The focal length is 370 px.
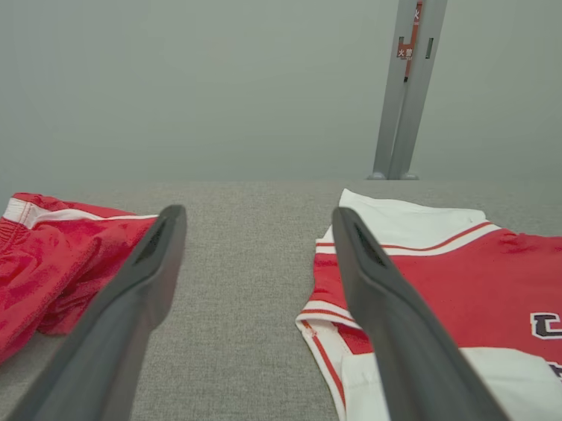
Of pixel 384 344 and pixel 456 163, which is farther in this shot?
pixel 456 163

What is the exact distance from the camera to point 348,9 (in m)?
0.61

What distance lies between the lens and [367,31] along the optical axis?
0.63 m

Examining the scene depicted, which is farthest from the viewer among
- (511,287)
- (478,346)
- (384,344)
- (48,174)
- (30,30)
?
(48,174)

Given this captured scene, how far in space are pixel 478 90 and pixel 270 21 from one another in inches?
15.81

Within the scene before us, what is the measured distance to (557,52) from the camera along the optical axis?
0.67 m

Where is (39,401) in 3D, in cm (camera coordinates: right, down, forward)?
(-3.8, 3.0, 5.4)

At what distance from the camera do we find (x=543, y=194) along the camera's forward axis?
0.44m

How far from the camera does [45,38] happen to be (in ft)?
1.96

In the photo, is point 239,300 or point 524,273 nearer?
point 239,300

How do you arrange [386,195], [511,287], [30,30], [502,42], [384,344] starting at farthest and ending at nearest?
[502,42] → [30,30] → [386,195] → [511,287] → [384,344]

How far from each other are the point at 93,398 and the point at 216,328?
195 millimetres

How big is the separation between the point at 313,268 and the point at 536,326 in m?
0.15

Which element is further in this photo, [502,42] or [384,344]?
[502,42]

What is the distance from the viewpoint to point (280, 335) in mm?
245

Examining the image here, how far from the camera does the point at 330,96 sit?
686mm

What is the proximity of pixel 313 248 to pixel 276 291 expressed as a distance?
2.49 inches

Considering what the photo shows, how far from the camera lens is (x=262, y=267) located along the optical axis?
29.9 cm

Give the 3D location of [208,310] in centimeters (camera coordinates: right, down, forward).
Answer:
(-5.1, 7.2, 25.9)

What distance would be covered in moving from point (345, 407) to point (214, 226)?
200mm

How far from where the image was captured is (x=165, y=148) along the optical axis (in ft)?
2.36

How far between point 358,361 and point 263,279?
97 mm

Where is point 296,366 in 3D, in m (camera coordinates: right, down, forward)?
(0.009, 0.096, 0.226)
